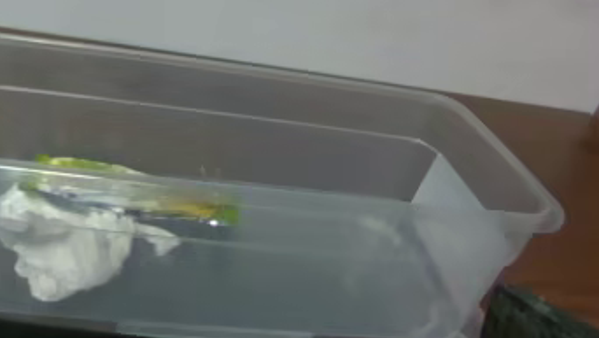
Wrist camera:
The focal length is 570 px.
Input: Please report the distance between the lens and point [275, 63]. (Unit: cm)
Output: 63 cm
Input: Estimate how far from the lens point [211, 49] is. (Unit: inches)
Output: 24 in
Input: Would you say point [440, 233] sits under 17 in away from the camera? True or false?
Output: True
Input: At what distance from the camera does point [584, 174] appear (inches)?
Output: 23 in
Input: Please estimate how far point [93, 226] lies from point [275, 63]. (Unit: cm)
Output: 41 cm
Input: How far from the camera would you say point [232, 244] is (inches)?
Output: 11 in
